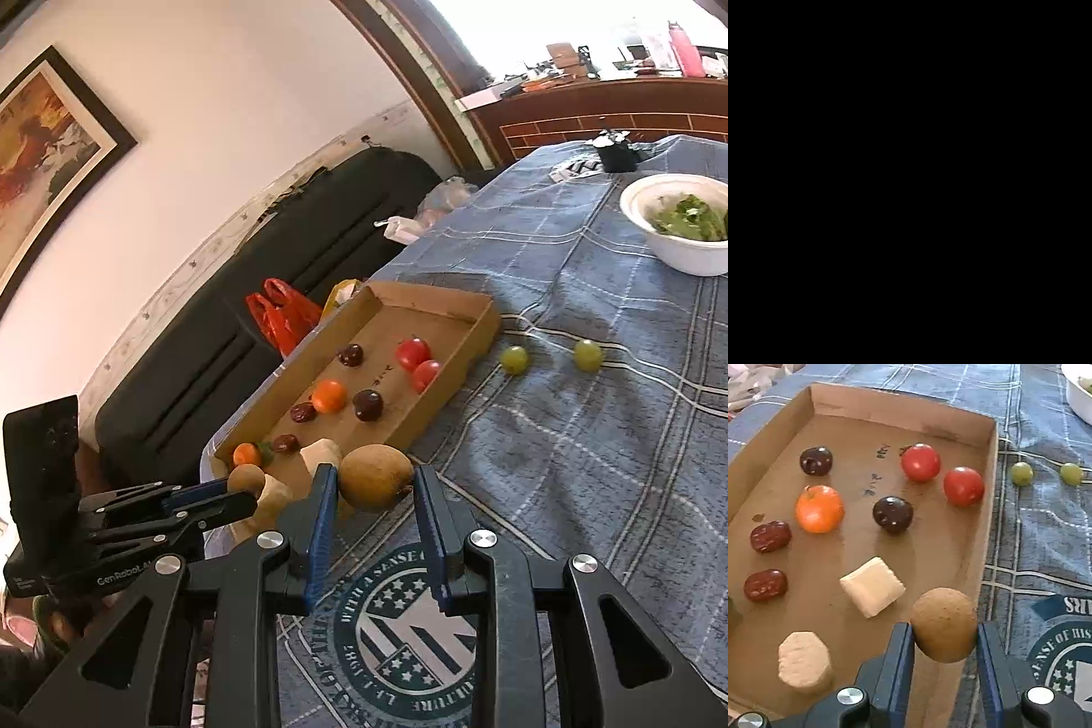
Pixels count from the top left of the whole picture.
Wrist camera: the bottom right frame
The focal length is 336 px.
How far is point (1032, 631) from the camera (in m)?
0.221
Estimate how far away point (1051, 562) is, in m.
0.254
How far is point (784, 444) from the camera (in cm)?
29.5
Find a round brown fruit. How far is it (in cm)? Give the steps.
Pixel: (944, 630)
Opposite edges: (943, 587), (943, 663)
Size in pixels = 663 - 587 = 76 px
Physical size ≈ 2.8 cm
Depth = focal length · physical size / size in pixels = 336 · 2.8 / 76 = 12.4 cm
